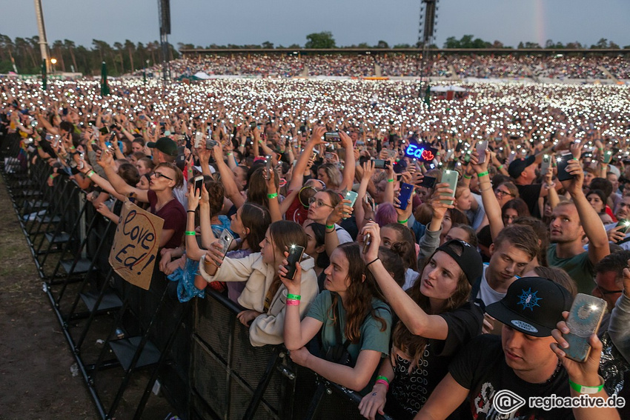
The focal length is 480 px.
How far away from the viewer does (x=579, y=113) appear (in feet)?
105

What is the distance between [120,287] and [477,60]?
70.7 meters

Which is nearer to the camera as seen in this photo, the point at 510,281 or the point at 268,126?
the point at 510,281

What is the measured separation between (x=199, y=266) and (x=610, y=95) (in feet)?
164

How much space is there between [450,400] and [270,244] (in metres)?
1.37

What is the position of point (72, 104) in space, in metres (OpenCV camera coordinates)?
(-11.25, -4.88, 22.47)

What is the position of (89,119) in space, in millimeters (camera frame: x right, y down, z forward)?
(-6786, -2719, 14578)

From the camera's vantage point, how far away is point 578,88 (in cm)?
4969

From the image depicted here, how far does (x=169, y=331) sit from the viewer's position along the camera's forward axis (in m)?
3.81

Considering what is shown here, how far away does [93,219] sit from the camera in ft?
18.6

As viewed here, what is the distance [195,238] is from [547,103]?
4117 cm

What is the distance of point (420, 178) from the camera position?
15.8ft

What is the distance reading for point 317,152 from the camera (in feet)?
25.0

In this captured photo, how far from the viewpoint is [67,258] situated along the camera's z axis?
24.3 feet

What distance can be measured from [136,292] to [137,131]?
9973mm

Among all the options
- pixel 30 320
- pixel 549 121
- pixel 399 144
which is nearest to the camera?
pixel 30 320

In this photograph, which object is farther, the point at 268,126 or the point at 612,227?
the point at 268,126

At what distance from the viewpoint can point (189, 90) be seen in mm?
37000

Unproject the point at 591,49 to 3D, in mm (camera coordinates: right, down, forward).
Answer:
(39970, -23222, 70000)

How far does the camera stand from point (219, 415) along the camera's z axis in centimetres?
324

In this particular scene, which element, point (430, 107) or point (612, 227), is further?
point (430, 107)

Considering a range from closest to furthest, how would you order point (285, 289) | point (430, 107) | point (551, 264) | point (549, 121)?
point (285, 289)
point (551, 264)
point (549, 121)
point (430, 107)

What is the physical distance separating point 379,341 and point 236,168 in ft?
14.2
